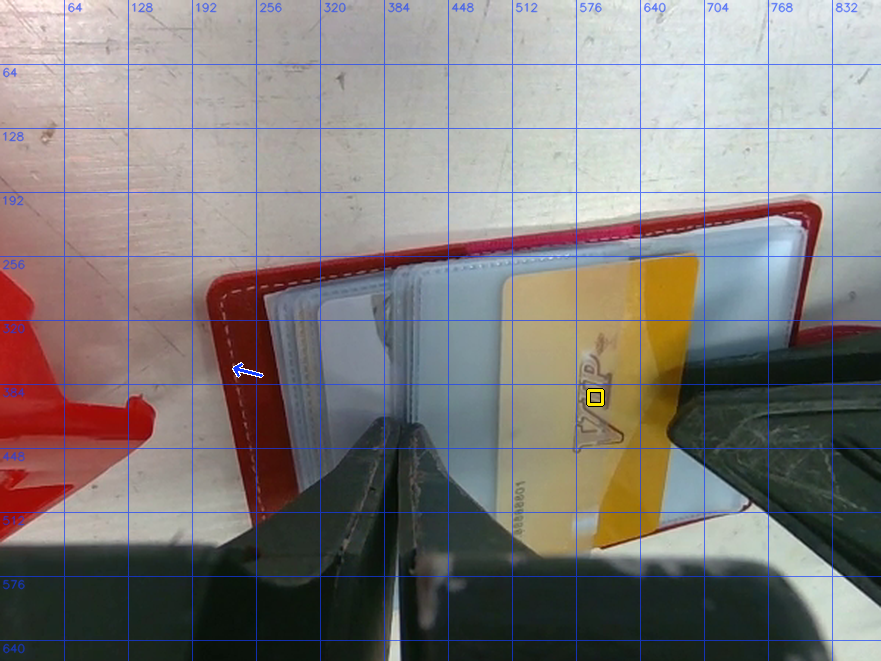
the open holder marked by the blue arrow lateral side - left
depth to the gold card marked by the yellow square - 170 millimetres
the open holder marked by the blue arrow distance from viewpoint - 142 millimetres
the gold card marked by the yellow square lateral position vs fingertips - right 52 millimetres
